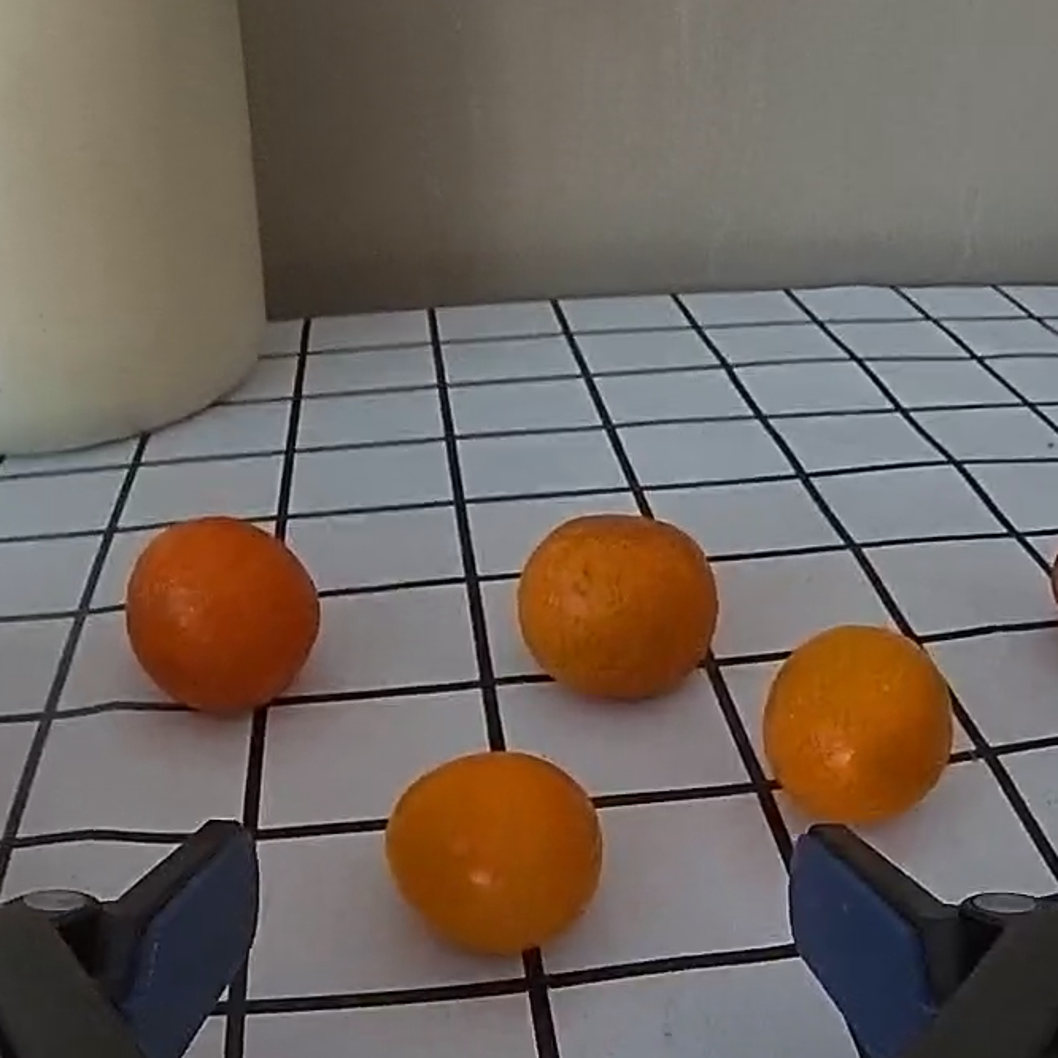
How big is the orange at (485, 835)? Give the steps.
Actual span ≈ 3.2 cm
Edge pixels: (424, 774), (571, 921)
Span in pixels = √((571 − 424)² + (921 − 774)²) = 208 px
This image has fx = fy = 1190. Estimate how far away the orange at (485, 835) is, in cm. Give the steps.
Distance = focal length × actual span ÷ span in pixels = 1190 × 3.2 ÷ 208 = 18.3 cm
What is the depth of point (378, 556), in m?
0.296
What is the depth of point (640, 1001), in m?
0.177
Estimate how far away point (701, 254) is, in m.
0.493
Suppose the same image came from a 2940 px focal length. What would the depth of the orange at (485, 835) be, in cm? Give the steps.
Distance = focal length × actual span ÷ span in pixels = 2940 × 3.2 ÷ 208 = 45.2 cm
